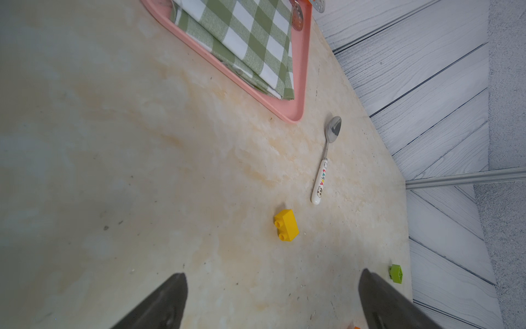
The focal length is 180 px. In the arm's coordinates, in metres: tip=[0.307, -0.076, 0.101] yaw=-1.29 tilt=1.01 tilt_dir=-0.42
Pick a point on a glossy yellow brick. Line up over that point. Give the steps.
Glossy yellow brick: pixel (286, 224)
Spot straight below the gripper: (193, 257)
Offset right in the image ≈ 0.104 m
Offset up in the image ≈ 0.024 m
Image right, in the arm's axes = (cos(yaw), sin(yaw)) = (cos(-1.29), sin(-1.29)) = (0.277, -0.961)
Image up, in the arm's axes = (-sin(yaw), cos(yaw)) = (0.961, 0.277)
Move = offset right · image right + offset up · image up = 0.104 · (0.277, -0.961) + 0.024 · (0.961, 0.277) = (0.052, -0.093) m
Target = tip + move = (0.307, -0.076) + (0.052, -0.093) = (0.359, -0.169) m
Distance to move = √(0.052² + (-0.093)²) = 0.107 m
Lined up already (within 0.02 m)? 0.107 ≥ 0.02, so no
